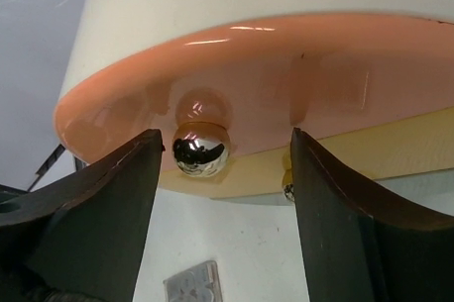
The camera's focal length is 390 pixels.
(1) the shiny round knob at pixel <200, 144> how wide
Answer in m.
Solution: Roughly 0.021 metres.
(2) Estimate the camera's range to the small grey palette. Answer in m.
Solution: Roughly 0.388 metres.
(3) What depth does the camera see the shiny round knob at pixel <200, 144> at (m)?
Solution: Roughly 0.140 metres.
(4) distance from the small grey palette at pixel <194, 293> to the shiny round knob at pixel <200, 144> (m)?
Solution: Roughly 0.309 metres.
